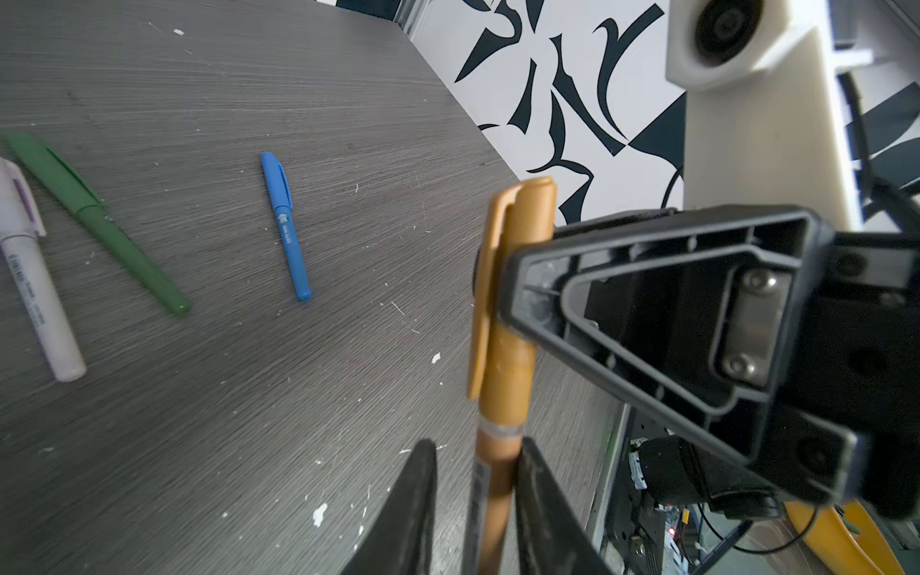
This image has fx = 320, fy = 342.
> Suppose a pointer is wrongly resting on the blue pen at (276,180) instead of the orange-brown pen at (493,468). To fix it, should it slide left or right in the picture?
right
> Sorting objects by depth in ascending order, with depth measured from the camera, which comes last, the orange-brown pen at (493,468) or the blue pen at (276,180)?
the blue pen
> If the blue pen at (276,180) and the orange-brown pen at (493,468) swapped places, would the blue pen at (276,180) look smaller to the camera afterward?
no
> Asked to hand over the left-hand one of the two as seen in the picture, which would you give, the orange-brown pen at (493,468) or the blue pen at (276,180)?
the blue pen
